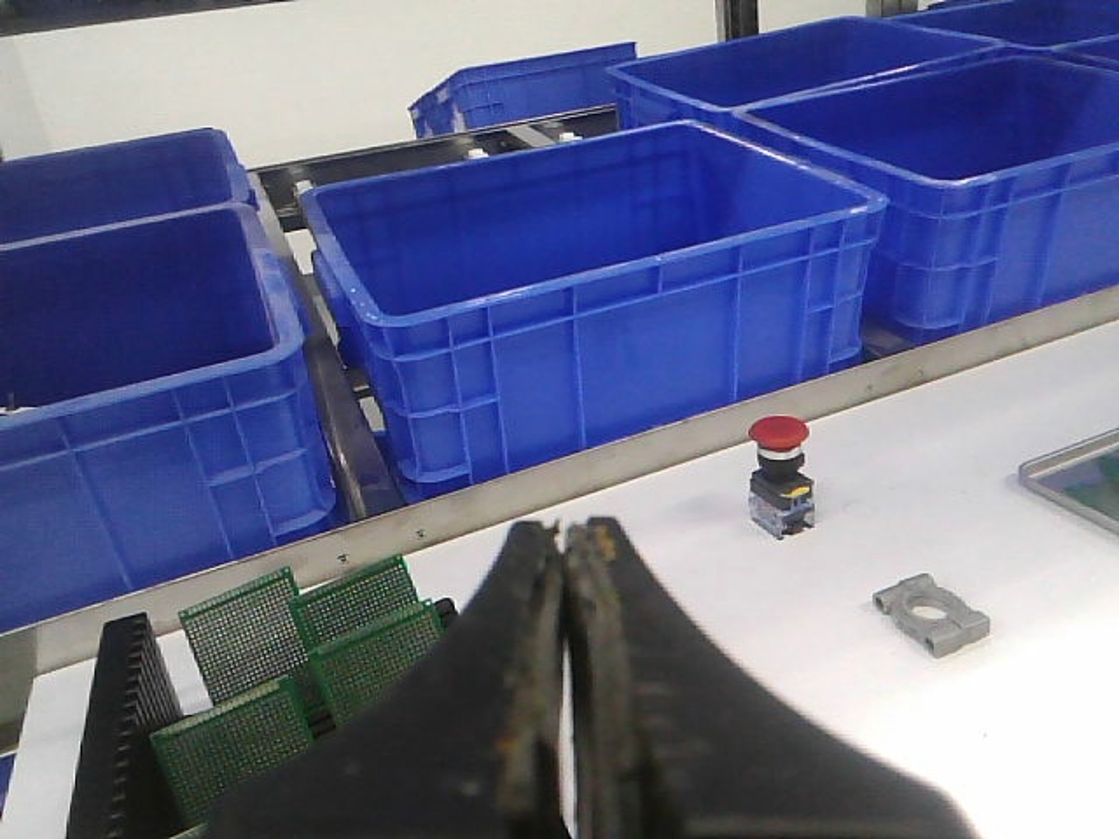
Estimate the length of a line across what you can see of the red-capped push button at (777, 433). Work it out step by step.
Real size: about 3.8 cm
Edge pixels: (749, 433), (808, 433)
Size in pixels = 808 - 749 = 59 px
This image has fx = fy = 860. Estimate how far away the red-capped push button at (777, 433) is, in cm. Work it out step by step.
Distance from the camera = focal length * real size / size in pixels = 860 * 3.8 / 59 = 55.4 cm
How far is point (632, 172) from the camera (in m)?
0.925
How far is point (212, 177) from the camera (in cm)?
104.2
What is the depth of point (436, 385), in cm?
59.8
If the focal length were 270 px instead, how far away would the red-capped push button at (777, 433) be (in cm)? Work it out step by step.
Distance from the camera = focal length * real size / size in pixels = 270 * 3.8 / 59 = 17.4 cm
